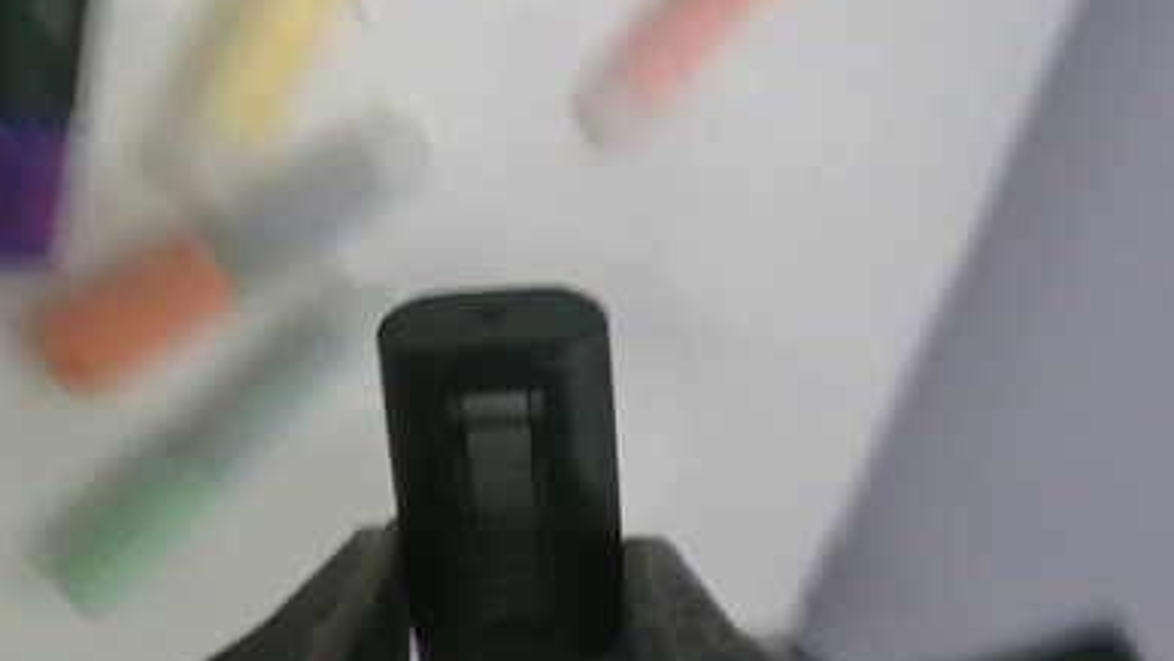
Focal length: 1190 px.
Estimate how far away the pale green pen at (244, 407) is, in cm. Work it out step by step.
True size ~ 11.2 cm
Edge pixels: (62, 590), (356, 296)
Apparent size = sqrt((356 - 62)**2 + (590 - 296)**2) = 416 px
Distance from the camera = focal length * true size / apparent size = 1190 * 11.2 / 416 = 32.0 cm
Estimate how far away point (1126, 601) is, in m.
0.68
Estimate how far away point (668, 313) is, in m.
0.47
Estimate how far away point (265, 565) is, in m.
0.36
